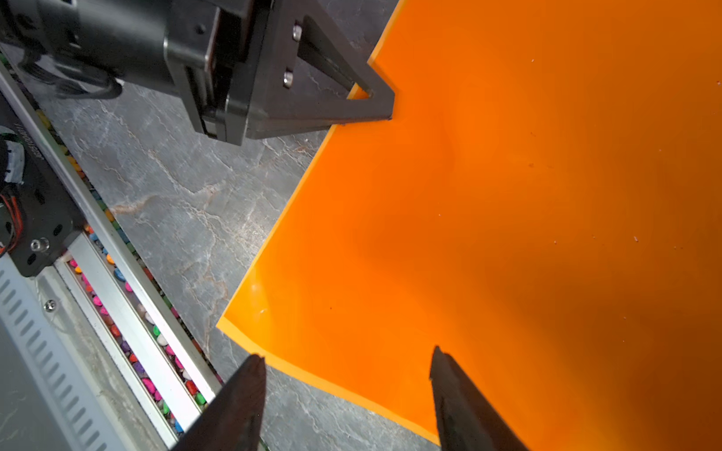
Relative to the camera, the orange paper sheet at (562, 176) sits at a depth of 197 millimeters.
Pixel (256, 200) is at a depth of 229 millimeters.
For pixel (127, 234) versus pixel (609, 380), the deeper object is pixel (127, 234).
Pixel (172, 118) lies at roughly 240 millimeters from the camera.
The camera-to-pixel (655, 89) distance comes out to 190 millimeters.
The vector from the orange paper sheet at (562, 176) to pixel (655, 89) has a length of 75 millimeters.
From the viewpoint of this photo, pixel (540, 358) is 201 millimeters away.
